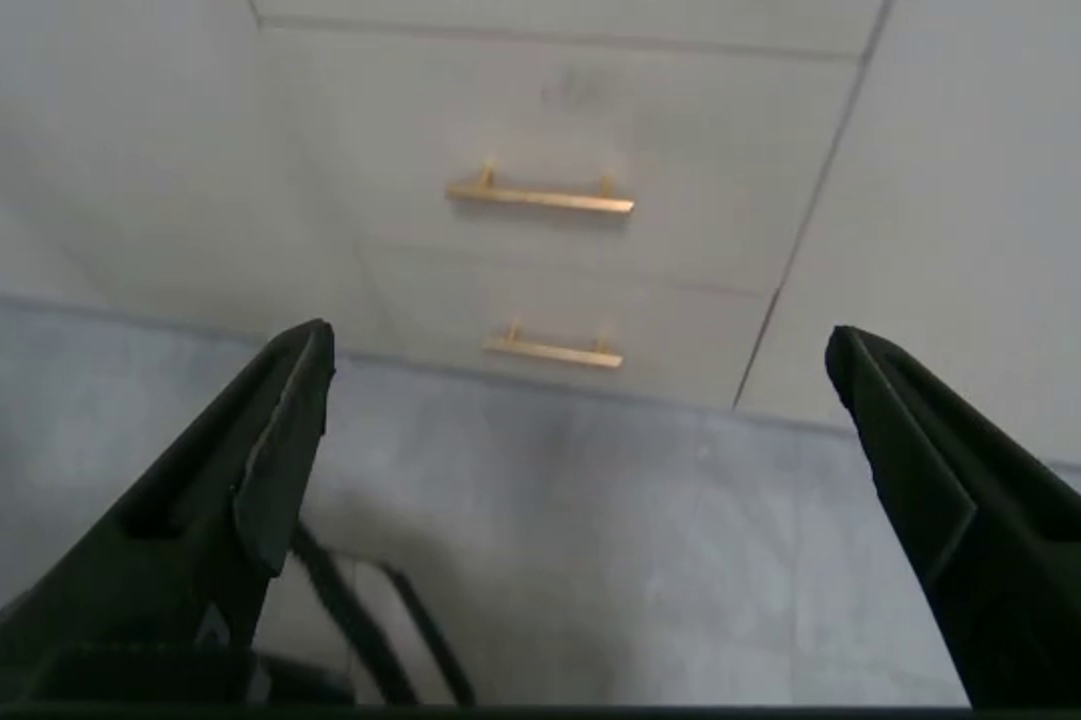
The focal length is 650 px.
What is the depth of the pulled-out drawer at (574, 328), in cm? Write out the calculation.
Actual size: about 41.8 cm
Opposite edges: (384, 302), (749, 353)
Size in the image = sqrt((749 - 384)^2 + (353 - 302)^2) = 369 px
Depth = focal length * actual size / size in the image = 650 * 41.8 / 369 = 73.6 cm
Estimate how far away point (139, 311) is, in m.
0.951
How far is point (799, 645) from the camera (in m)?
0.690
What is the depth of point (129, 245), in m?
0.787
